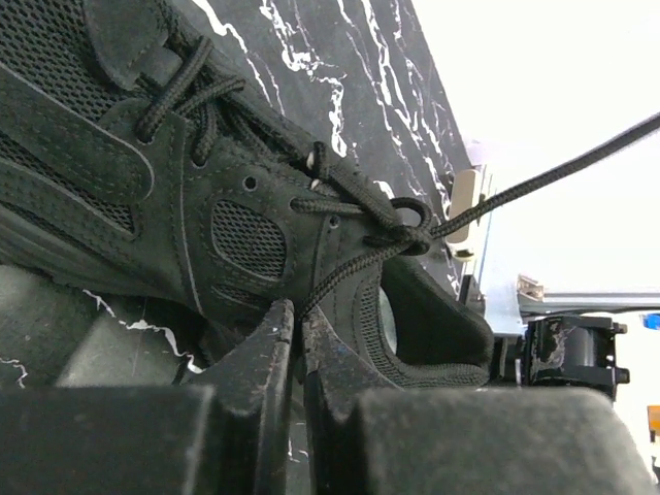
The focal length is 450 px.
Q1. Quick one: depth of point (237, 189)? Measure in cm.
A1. Roughly 12.5 cm from the viewpoint.

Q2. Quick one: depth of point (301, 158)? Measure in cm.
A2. Roughly 13.6 cm from the viewpoint.

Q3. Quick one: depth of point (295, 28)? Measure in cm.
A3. Roughly 29.1 cm from the viewpoint.

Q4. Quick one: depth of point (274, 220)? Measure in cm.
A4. Roughly 13.1 cm from the viewpoint.

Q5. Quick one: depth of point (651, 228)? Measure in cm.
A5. Roughly 65.8 cm from the viewpoint.

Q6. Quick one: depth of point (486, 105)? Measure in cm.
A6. Roughly 58.0 cm from the viewpoint.

